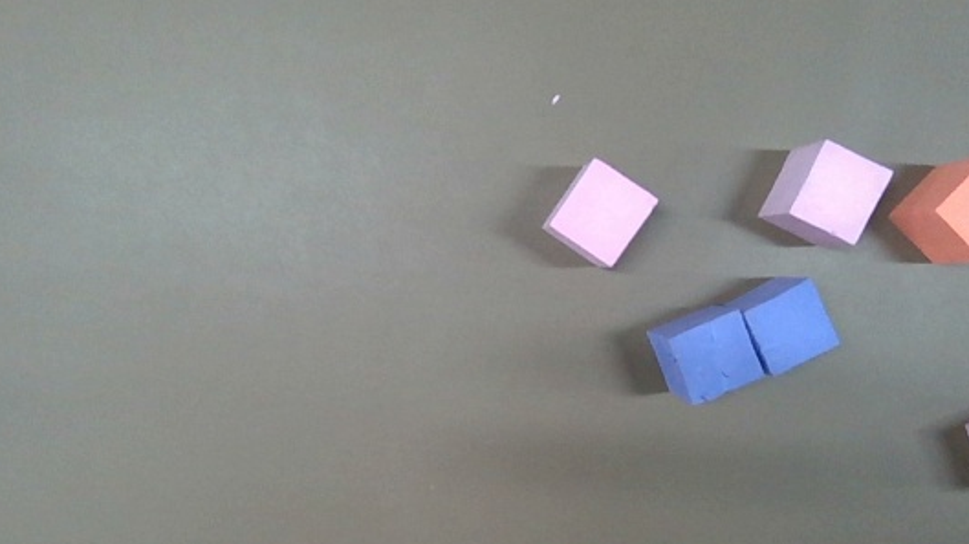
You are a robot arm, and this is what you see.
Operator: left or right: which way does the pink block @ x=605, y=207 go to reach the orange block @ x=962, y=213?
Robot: right
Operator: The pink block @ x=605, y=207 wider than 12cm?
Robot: no
